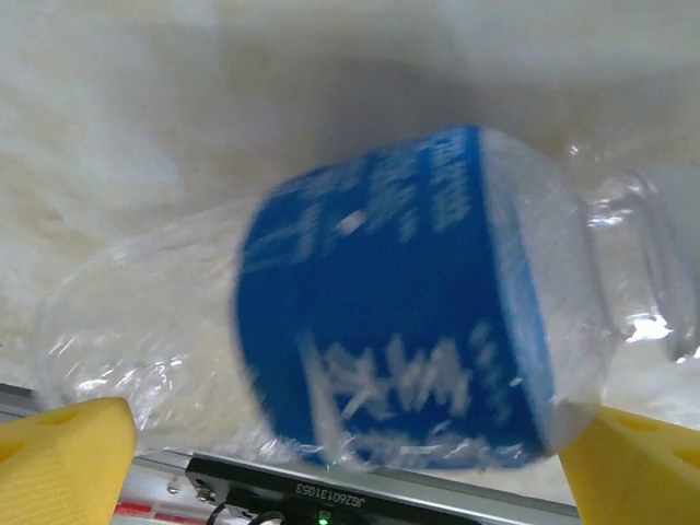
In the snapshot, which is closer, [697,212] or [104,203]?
[697,212]

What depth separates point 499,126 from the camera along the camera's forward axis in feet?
0.308

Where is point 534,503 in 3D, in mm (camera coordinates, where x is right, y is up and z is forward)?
(103, -128, 229)

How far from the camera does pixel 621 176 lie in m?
0.096

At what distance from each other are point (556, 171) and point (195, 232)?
0.104m

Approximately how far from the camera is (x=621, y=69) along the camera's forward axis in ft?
0.267

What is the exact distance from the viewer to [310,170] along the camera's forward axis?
0.368ft

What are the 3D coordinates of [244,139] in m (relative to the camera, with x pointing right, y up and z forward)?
(-0.025, 0.032, 0.110)

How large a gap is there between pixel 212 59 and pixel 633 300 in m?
0.126

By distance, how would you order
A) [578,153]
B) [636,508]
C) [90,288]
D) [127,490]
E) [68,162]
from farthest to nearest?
1. [127,490]
2. [90,288]
3. [68,162]
4. [578,153]
5. [636,508]

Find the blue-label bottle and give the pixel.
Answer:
(395, 306)

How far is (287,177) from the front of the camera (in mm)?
115

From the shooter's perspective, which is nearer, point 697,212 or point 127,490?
point 697,212

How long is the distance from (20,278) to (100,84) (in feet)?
0.381

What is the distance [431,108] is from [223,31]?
0.158 ft

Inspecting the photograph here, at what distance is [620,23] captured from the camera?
0.251 ft

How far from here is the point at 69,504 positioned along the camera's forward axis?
0.073 metres

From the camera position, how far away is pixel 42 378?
0.789 ft
